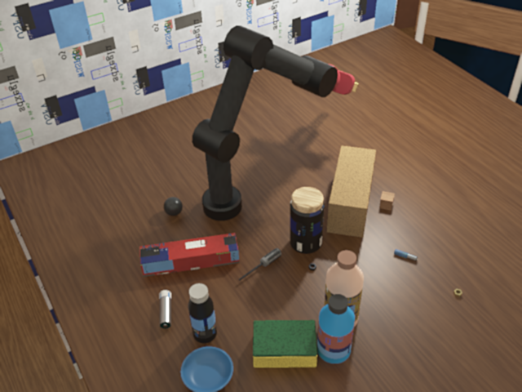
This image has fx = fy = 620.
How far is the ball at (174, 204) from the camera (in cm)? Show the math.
Real size: about 4.0 cm
Endpoints: (166, 213), (180, 199)
Size in pixels = sqrt((180 - 166)^2 + (213 - 199)^2) = 20 px
Distance from the camera = focal length * real size / size in pixels = 620 * 4.0 / 20 = 124.0 cm
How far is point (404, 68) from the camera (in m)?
1.678
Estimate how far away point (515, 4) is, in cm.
218.8
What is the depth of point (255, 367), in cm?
102.5
